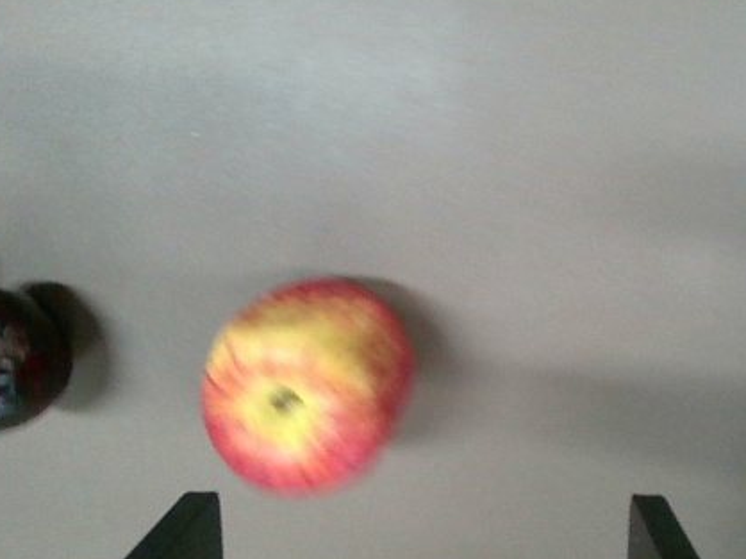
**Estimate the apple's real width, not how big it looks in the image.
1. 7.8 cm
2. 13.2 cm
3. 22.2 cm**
1

